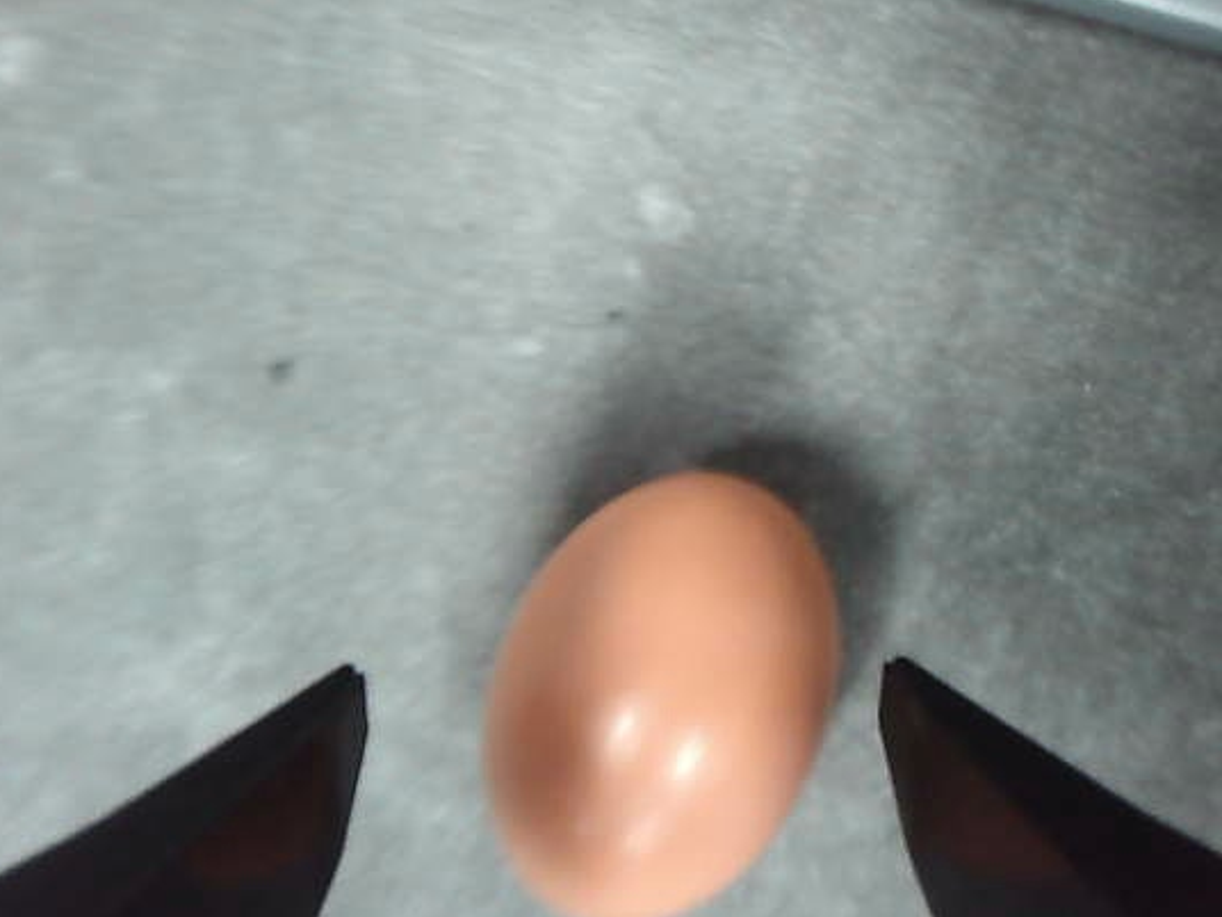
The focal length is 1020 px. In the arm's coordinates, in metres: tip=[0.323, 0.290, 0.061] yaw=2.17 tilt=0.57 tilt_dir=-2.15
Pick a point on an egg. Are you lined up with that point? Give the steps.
Egg: pixel (662, 692)
Where the gripper would land: (630, 695)
Gap right in the image ≈ 0.004 m
Gap up in the image ≈ 0.001 m
Image right, in the arm's axes = (cos(yaw), sin(yaw)) = (cos(2.17), sin(2.17)) = (-0.564, 0.826)
Image up, in the arm's axes = (-sin(yaw), cos(yaw)) = (-0.826, -0.564)
Move = gap right × image right + gap up × image up = 0.004 × (-0.564, 0.826) + 0.001 × (-0.826, -0.564) = (-0.003, 0.003) m
Target = tip + move = (0.323, 0.290) + (-0.003, 0.003) = (0.320, 0.293) m
Length of the move = √((-0.003)² + 0.003²) = 0.004 m
Lined up (within 0.02 m)? 0.004 < 0.02, so yes
